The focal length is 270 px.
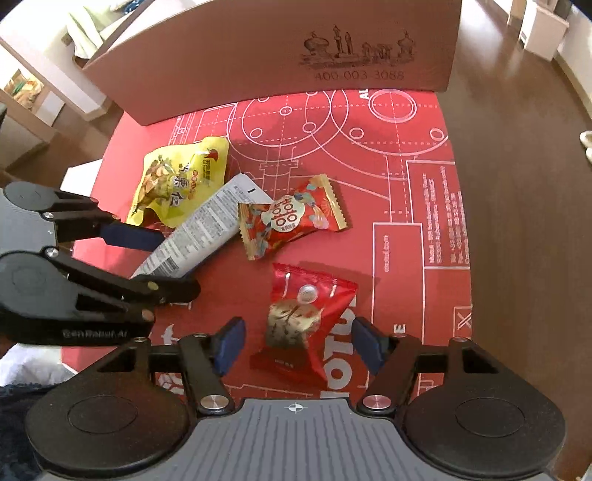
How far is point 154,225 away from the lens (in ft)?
0.749

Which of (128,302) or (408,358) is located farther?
(128,302)

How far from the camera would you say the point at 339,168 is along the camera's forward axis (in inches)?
7.83

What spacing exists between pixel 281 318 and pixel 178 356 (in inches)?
2.34

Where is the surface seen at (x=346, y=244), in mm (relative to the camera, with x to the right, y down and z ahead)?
(34, -7, 182)

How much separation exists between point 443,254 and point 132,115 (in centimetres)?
34.8

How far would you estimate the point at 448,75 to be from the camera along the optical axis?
17.2 cm

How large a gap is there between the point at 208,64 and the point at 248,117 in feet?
0.217

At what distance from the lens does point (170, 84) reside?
21.5cm

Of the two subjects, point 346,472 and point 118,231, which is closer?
point 346,472

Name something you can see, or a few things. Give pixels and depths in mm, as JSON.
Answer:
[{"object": "red snack packet", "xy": [306, 315], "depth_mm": 132}, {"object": "red mat", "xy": [407, 207], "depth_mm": 179}, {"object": "cardboard box", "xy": [258, 55], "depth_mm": 185}]

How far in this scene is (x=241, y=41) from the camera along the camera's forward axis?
170mm

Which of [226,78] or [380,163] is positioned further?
[226,78]

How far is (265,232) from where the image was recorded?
18.2cm

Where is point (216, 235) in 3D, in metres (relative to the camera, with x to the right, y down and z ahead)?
(-0.055, -0.015, 0.189)

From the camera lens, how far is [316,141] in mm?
210

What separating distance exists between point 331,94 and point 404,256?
0.161m

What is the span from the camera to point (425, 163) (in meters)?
0.184
